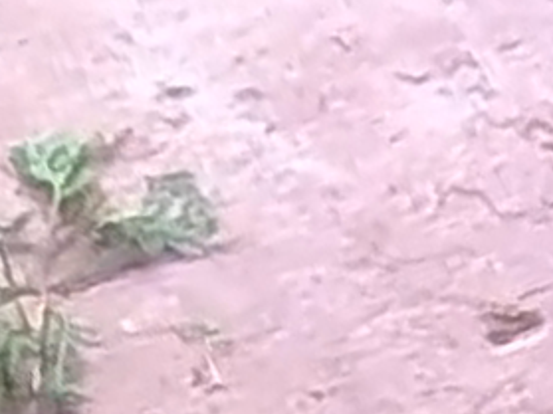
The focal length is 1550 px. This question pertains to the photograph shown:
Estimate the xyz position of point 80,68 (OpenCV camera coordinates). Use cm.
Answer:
(-11.1, -7.9, 89.1)

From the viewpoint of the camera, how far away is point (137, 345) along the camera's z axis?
715 mm

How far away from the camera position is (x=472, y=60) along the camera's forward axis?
0.862 metres

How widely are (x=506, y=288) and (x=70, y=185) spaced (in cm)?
23.1

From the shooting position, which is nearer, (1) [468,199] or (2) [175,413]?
(2) [175,413]

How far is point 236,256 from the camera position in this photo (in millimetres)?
752

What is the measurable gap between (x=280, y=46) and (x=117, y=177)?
13.8cm

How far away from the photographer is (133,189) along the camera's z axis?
2.623 ft

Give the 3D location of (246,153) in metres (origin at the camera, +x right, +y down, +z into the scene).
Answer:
(-0.015, -0.028, 0.817)

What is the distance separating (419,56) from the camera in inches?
34.35

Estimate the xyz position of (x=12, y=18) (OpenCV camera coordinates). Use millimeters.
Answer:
(-155, -111, 930)

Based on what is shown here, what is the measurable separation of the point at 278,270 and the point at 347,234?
0.135ft

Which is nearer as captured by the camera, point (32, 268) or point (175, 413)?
point (175, 413)

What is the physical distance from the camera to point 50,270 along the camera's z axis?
2.487 ft

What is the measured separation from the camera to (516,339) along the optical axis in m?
0.692

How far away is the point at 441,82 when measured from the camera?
853 mm

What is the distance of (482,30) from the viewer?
2.899ft

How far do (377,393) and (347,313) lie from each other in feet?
0.170

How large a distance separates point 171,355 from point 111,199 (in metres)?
0.115

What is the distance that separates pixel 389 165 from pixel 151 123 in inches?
5.43
